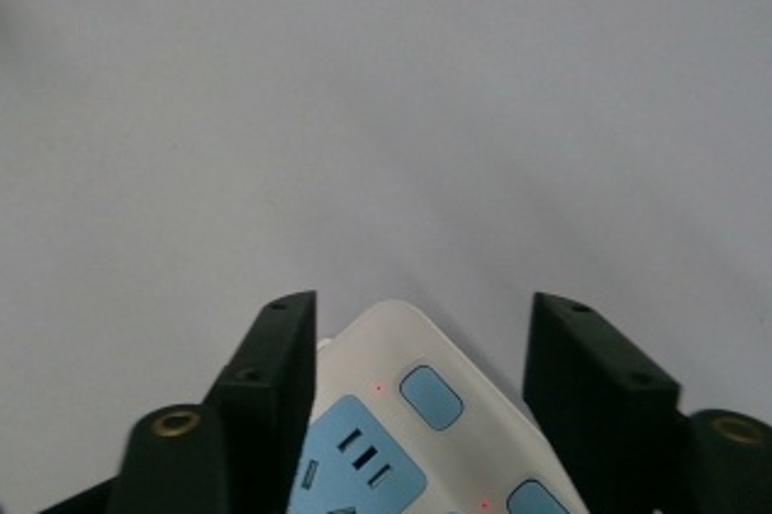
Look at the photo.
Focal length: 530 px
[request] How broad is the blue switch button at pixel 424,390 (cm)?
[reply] Just about 1.1 cm.
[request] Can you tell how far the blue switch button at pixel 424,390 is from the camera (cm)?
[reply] Estimated at 15.1 cm.
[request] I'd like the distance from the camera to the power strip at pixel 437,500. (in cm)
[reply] 14.2 cm from the camera.
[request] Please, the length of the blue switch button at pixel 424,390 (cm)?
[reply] 1.8 cm.
